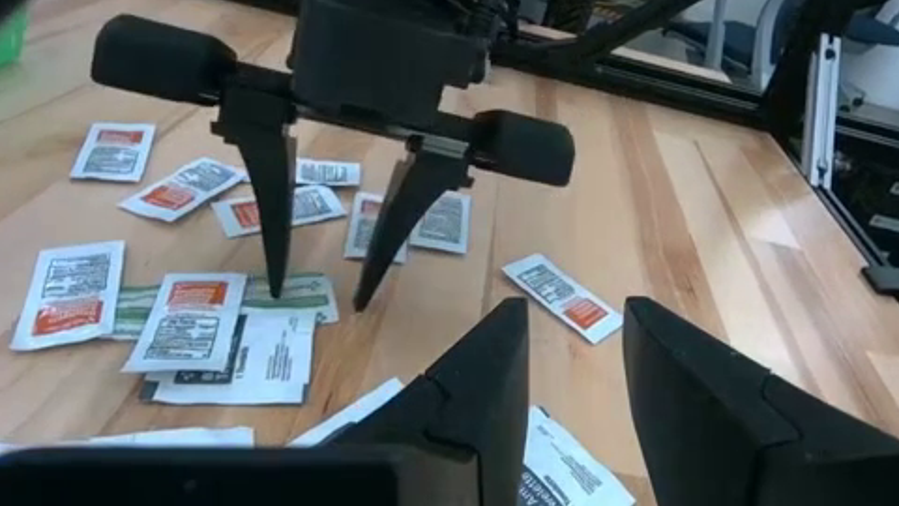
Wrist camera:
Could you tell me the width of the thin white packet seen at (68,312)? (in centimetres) 3.3 centimetres
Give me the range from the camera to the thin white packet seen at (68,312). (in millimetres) 235 millimetres
